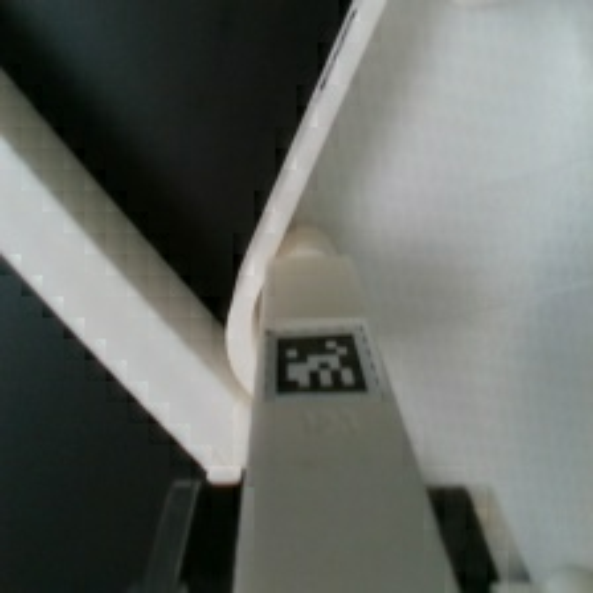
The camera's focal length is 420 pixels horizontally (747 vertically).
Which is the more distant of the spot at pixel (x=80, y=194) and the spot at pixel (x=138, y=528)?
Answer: the spot at pixel (x=138, y=528)
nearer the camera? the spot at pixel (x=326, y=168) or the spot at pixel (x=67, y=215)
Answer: the spot at pixel (x=67, y=215)
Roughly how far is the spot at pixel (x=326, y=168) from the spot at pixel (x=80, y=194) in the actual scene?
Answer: 3.7 in
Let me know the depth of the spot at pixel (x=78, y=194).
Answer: 6.1 in
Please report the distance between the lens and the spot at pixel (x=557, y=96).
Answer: 6.7 in
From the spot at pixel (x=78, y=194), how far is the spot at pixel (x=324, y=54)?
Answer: 3.8 in
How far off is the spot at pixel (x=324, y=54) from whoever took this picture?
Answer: 6.5 in
